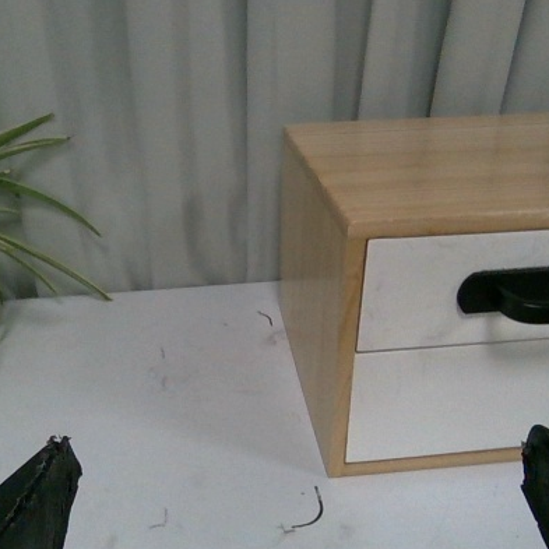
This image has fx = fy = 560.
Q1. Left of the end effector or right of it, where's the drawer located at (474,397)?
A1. right

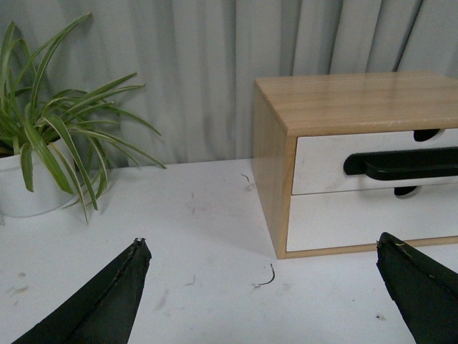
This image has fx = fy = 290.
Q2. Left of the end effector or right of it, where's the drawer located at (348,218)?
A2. right

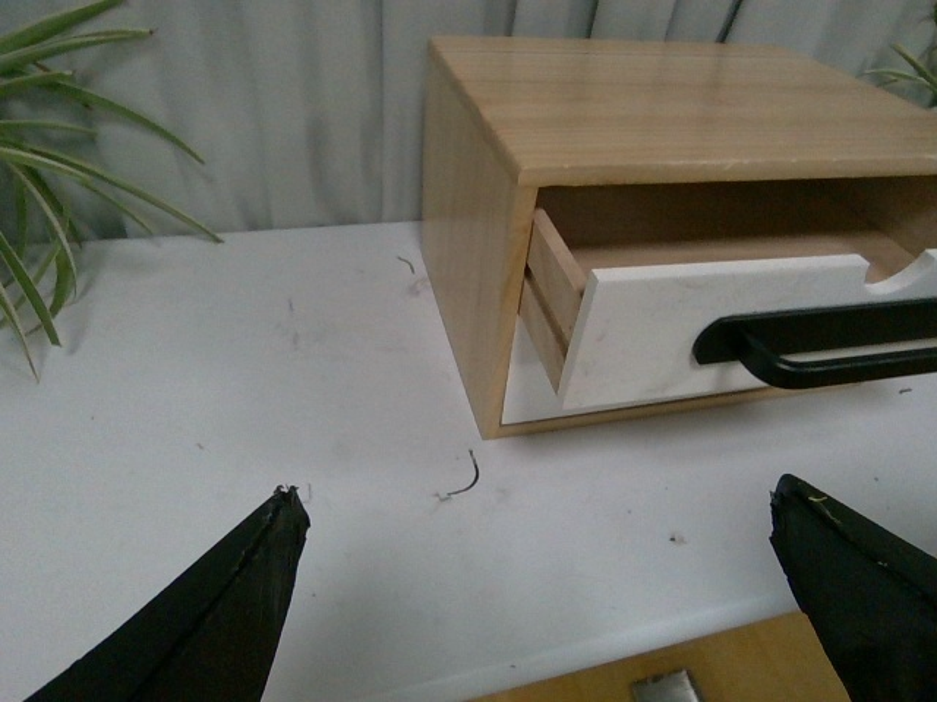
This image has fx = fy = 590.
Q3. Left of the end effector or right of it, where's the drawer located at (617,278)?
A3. right

